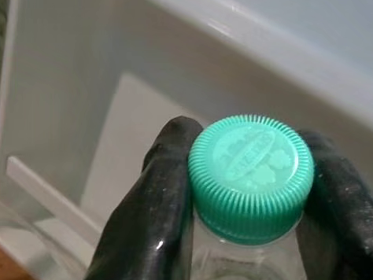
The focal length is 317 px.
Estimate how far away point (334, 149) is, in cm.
8.0
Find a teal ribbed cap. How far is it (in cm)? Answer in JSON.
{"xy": [251, 175], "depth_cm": 7.2}
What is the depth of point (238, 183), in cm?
7.1
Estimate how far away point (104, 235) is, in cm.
5.9
